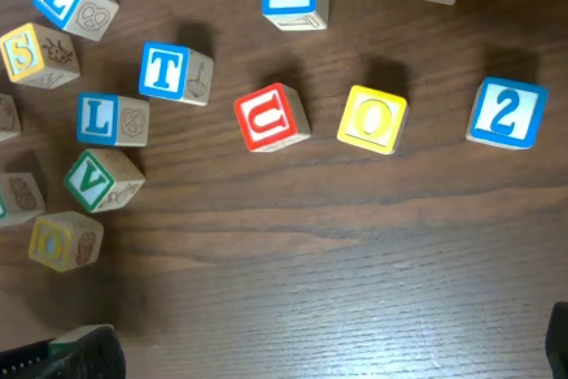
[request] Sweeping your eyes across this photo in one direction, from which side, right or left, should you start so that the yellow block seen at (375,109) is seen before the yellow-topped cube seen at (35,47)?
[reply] Right
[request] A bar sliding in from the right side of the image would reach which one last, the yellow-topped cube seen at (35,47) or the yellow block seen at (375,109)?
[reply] The yellow-topped cube
